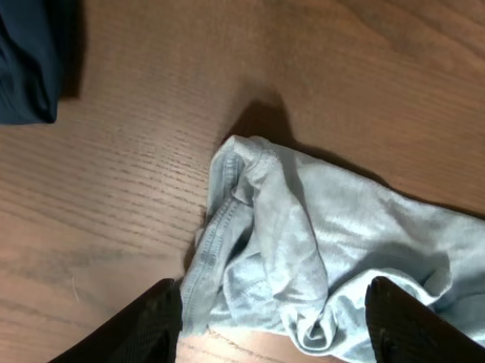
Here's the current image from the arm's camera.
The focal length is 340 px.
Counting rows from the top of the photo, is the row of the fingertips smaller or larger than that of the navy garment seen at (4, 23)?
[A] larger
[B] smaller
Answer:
A
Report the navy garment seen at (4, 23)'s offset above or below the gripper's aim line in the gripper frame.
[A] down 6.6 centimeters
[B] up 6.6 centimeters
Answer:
B
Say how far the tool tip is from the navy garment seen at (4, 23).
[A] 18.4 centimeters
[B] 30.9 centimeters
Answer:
A
